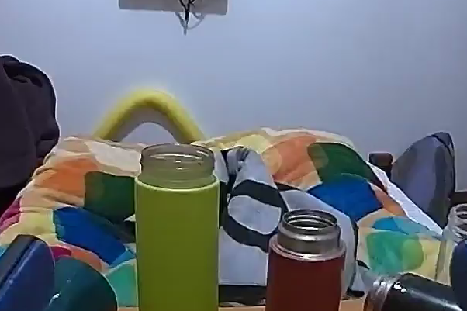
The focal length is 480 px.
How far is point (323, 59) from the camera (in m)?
1.959
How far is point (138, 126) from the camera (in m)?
1.859
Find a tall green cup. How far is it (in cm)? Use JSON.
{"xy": [178, 188], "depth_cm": 31.4}
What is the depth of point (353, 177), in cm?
102.4
